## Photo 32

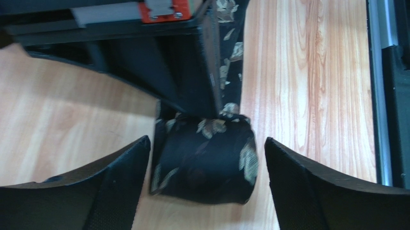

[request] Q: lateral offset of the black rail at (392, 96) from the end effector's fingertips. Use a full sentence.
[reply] The lateral offset of the black rail at (392, 96) from the gripper fingertips is 18.5 cm to the right.
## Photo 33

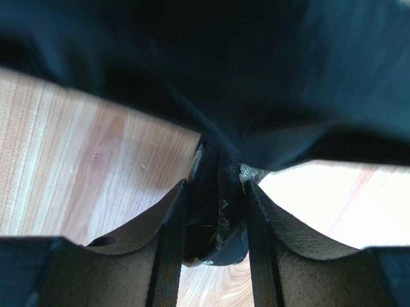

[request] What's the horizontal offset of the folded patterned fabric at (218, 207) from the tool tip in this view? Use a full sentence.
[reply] Seen from the wrist camera, the folded patterned fabric at (218, 207) is offset from the fingertips by 0.1 cm to the right.
